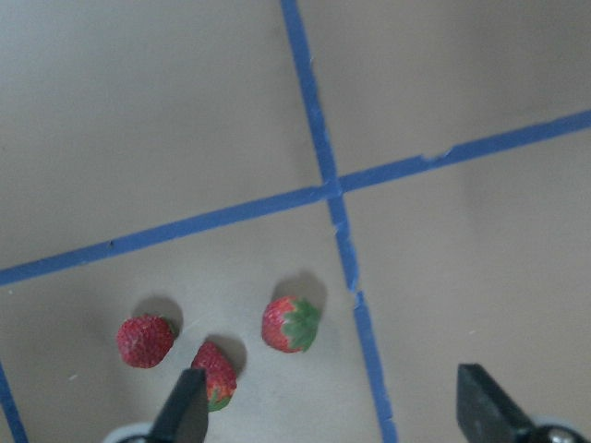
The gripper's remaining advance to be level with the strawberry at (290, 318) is 7.2 cm.
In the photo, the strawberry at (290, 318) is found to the left of the gripper.
